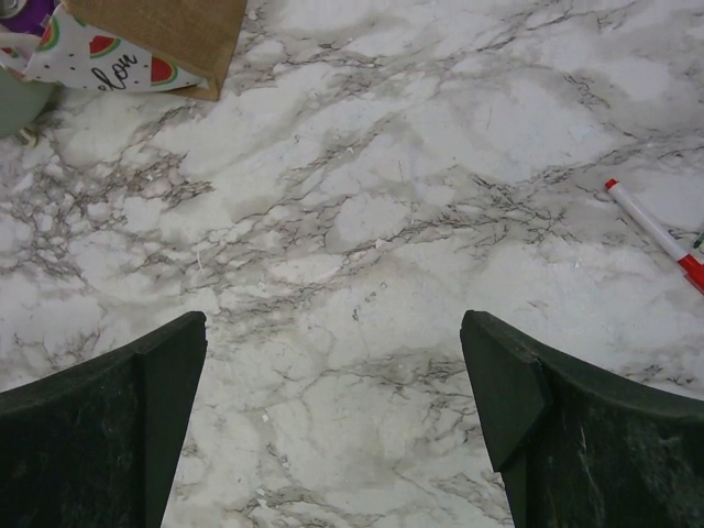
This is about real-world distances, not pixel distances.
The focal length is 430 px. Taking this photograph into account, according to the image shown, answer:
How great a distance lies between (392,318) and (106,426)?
0.964 feet

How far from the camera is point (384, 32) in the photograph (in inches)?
15.45

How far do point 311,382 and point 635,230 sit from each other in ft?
0.936

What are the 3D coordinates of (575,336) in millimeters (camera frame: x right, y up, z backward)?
(164, -52, -317)

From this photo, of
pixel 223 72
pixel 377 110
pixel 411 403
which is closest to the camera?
pixel 411 403

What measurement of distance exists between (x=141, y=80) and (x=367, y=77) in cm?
22.7

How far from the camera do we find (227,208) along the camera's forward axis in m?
0.438

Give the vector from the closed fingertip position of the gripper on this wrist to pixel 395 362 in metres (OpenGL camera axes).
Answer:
(0.042, -0.063, -0.215)

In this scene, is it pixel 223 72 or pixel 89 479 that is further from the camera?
pixel 223 72

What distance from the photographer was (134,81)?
425 millimetres

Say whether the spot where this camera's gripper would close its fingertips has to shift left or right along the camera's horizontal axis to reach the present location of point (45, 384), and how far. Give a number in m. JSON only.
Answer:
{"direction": "left", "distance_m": 0.056}

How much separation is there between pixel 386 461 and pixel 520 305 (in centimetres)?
16.9

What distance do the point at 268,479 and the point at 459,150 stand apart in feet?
1.112

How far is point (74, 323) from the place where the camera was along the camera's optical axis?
0.503 m

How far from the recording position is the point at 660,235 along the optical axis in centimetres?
29.7

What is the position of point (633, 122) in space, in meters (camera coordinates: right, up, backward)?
(0.206, 0.106, -0.315)

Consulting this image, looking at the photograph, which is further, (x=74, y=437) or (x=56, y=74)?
(x=56, y=74)

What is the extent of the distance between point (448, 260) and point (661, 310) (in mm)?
153

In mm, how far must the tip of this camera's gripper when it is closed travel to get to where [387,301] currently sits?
225

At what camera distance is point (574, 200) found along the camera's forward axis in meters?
0.325

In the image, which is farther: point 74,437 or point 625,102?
point 625,102

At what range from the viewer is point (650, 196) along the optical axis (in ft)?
1.007

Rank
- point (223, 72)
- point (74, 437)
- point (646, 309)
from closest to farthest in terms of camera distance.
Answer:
point (74, 437) → point (646, 309) → point (223, 72)

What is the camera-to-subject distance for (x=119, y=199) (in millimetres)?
493

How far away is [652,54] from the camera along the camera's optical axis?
1.031ft

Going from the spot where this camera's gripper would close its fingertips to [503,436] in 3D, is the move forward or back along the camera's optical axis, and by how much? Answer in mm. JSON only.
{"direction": "back", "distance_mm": 36}

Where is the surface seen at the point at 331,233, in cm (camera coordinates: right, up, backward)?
(-2.0, 2.9, -39.4)
